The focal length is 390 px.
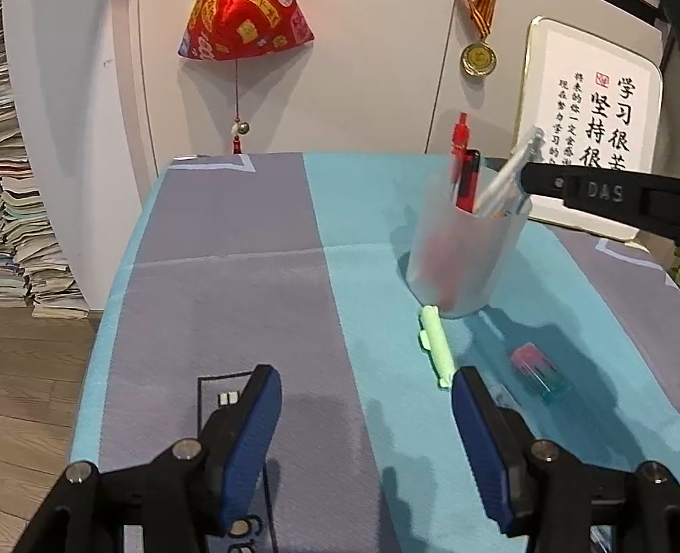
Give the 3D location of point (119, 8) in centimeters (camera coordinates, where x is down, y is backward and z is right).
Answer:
(-40.9, -42.2, -35.2)

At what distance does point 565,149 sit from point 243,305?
37.0 cm

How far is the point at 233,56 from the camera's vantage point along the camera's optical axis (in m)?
0.477

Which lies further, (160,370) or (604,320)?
(604,320)

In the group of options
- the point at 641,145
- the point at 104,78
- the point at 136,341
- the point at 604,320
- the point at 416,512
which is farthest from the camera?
the point at 104,78

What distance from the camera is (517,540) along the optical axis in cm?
16.3

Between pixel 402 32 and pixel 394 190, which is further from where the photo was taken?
pixel 402 32

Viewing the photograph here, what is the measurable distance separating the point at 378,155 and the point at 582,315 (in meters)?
0.312

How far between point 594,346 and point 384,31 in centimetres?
55.4

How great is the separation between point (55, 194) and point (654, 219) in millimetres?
832

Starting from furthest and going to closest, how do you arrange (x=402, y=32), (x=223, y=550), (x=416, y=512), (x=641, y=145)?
(x=402, y=32) > (x=641, y=145) > (x=416, y=512) > (x=223, y=550)

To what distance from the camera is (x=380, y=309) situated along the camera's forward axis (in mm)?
289

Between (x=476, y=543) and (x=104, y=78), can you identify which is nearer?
(x=476, y=543)

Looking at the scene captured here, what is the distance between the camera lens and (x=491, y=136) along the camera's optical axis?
697 mm

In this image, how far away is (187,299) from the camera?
28.0cm

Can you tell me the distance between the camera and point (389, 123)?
664 millimetres

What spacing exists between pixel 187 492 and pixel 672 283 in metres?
0.504

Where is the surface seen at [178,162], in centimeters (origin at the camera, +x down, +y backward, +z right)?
(-13.9, -43.8, -20.2)

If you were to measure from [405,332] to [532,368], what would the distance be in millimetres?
96

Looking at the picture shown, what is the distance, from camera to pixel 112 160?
573 millimetres

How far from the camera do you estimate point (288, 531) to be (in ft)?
0.555

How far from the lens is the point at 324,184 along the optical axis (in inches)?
16.38

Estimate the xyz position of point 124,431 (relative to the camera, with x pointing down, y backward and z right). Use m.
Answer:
(0.094, -0.198, -0.134)
